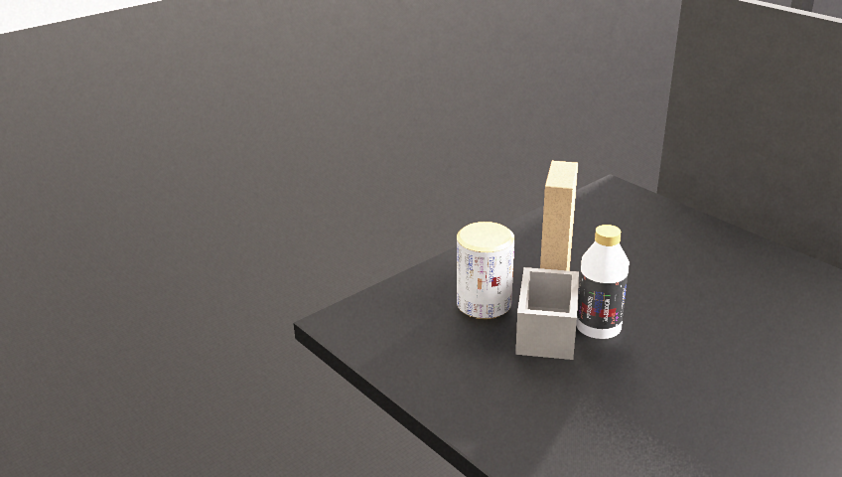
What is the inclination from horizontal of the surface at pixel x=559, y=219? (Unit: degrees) 90
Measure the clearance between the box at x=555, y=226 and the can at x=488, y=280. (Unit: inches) 1.4
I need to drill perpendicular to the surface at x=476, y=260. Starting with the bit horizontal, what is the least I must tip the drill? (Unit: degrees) 0
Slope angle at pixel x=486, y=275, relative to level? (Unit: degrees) 90
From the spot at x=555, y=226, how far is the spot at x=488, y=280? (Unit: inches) 4.3
